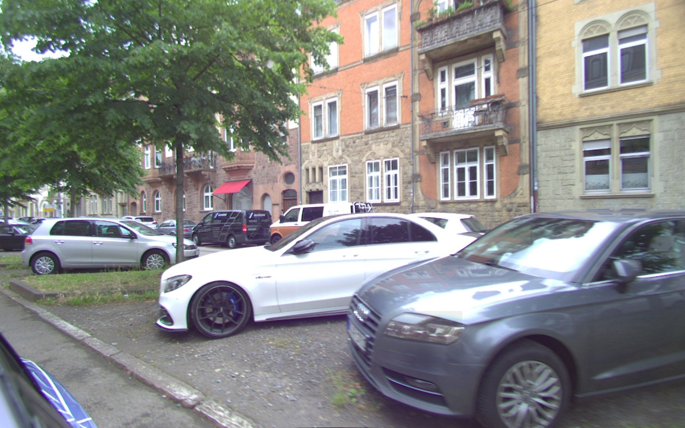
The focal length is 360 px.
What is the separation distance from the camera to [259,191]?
74.9 feet

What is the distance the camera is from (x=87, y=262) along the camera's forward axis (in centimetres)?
895

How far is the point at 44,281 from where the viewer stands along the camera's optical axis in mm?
7613

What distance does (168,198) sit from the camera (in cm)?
3000

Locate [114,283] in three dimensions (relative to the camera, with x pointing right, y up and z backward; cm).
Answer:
(-485, -149, -776)

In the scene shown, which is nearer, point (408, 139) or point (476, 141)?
point (476, 141)

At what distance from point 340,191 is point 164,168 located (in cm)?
1915

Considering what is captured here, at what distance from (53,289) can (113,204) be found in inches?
1388

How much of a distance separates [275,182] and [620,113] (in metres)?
16.6

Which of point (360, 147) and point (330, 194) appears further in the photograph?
point (330, 194)

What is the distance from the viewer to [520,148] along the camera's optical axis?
43.5 ft

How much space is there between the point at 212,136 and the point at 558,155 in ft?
39.3

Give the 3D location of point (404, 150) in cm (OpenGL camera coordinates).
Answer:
(308, 277, -1636)

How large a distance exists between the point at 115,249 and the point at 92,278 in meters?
1.44

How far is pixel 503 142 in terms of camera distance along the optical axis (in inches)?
515

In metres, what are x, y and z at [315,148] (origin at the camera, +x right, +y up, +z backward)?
(-1.17, 3.48, -19.72)

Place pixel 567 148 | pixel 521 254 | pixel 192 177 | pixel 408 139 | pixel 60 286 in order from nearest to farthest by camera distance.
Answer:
pixel 521 254 → pixel 60 286 → pixel 567 148 → pixel 408 139 → pixel 192 177

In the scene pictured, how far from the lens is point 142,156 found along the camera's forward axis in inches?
496

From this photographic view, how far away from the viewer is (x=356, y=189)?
59.3ft

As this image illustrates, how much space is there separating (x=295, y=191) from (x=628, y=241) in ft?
61.9

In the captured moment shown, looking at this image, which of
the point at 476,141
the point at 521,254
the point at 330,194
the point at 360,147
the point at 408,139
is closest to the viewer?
the point at 521,254

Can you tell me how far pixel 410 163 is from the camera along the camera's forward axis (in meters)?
16.1

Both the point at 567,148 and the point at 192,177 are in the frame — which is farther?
the point at 192,177
